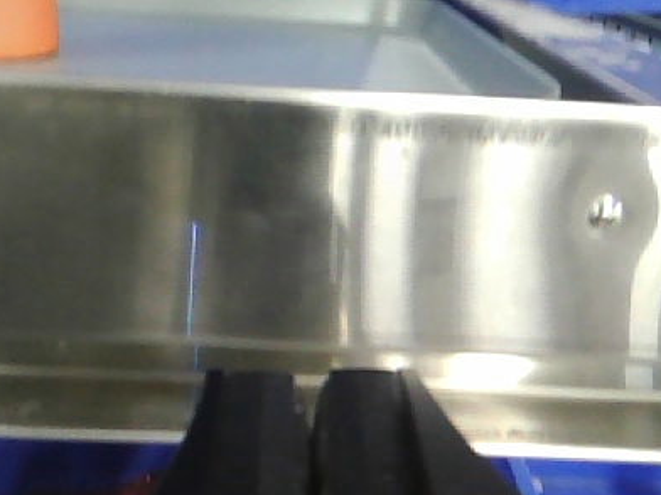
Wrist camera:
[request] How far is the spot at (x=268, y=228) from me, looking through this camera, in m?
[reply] 0.211
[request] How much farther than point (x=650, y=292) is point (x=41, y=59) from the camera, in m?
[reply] 0.064
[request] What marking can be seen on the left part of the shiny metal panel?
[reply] A thin blue vertical line
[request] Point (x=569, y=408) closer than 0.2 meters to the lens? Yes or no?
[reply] No
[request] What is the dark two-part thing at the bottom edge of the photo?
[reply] The gripper's fingers
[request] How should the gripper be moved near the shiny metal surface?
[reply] Move it slowly and avoid pressing or scraping the fingers against the metal.
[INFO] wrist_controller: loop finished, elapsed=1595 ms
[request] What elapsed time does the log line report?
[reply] The log line reports an elapsed time of 1595 ms.
